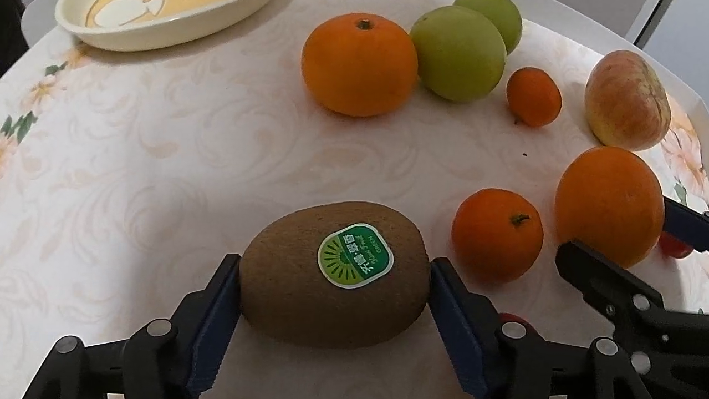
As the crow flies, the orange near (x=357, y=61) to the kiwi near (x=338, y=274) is 9 cm.
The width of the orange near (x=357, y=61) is 5 cm.
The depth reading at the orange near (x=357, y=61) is 14 cm.
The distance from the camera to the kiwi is 8 cm.
